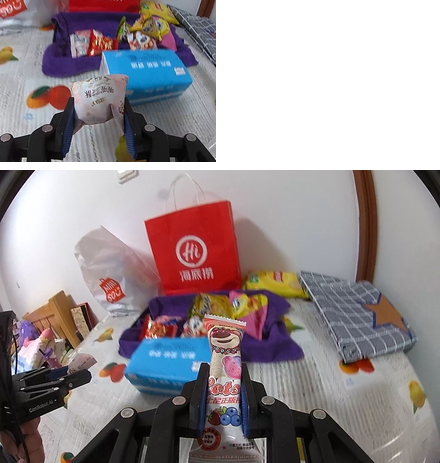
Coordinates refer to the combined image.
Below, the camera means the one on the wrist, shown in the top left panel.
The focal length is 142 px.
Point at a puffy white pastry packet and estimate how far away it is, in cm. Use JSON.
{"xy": [99, 101], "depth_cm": 10.2}
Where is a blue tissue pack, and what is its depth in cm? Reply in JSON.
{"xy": [149, 78], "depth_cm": 20.6}
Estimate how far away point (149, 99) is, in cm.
22.8
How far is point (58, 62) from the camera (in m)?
0.252
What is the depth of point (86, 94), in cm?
10.4
